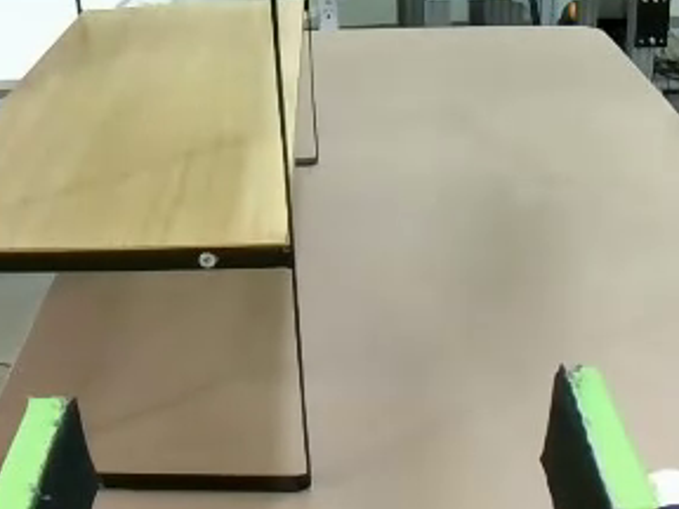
Prompt: Would you say the surface at column 267, row 69 lies more than 40 cm from where the camera is? Reply YES or NO.
Response: YES.

Prompt: The surface at column 465, row 208 or the surface at column 265, row 53, farther from camera?
Response: surface at column 465, row 208

Prompt: depth from camera for the surface at column 557, row 5
Measure in centimetres. Number only.
Response: 215.3

Prompt: Depth check: is the surface at column 298, row 430 in front of the surface at column 24, row 192 from the camera's point of view? Reply YES or NO.
Response: NO.

Prompt: Say the depth of the surface at column 267, row 302. Measure in centimetres. Number only.
Response: 61.3

